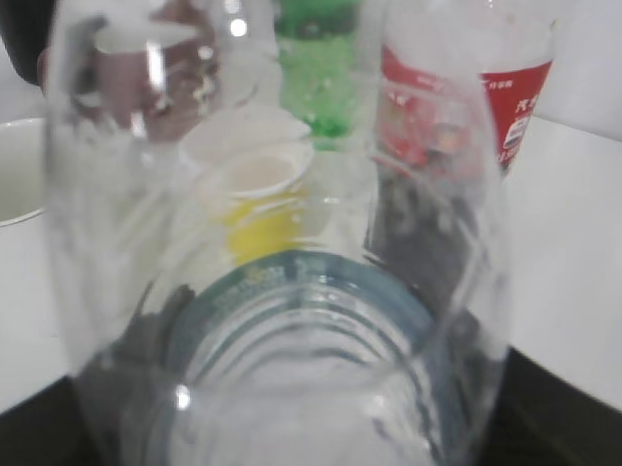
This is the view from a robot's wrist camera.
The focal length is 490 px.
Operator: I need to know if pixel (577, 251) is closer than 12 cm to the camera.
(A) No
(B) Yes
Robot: (A) No
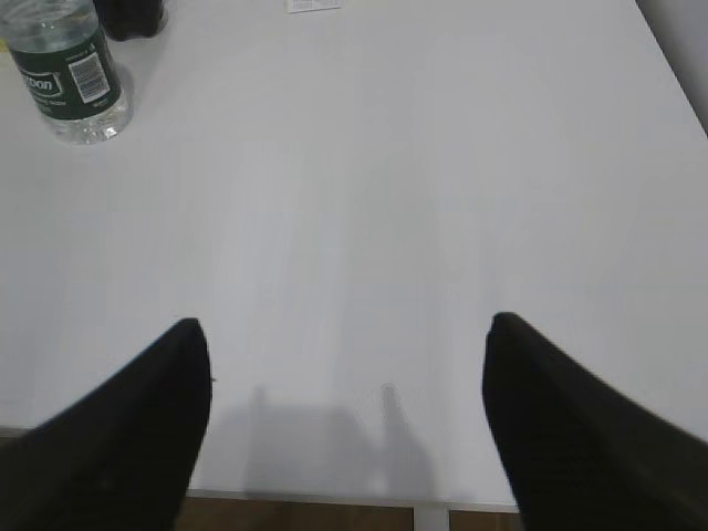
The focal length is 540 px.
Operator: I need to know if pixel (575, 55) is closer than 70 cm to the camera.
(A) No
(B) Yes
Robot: (B) Yes
